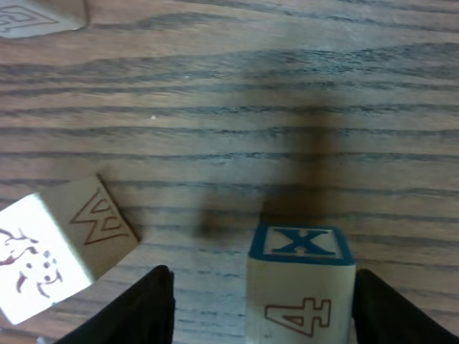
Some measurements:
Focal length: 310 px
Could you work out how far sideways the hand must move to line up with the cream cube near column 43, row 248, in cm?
left by 6.3
